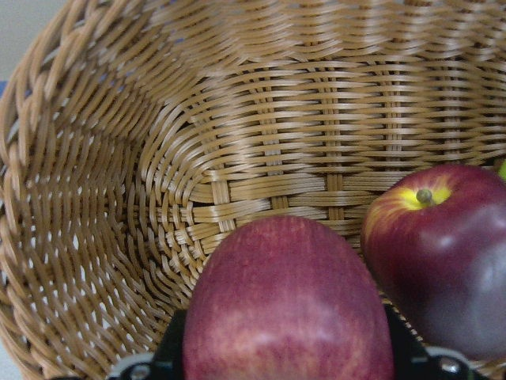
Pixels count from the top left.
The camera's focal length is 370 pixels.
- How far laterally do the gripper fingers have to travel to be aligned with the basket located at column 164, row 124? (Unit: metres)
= left by 0.060
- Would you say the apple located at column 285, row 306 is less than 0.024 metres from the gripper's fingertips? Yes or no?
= no
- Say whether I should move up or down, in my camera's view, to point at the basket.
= up
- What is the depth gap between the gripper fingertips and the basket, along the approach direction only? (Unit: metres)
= 0.040
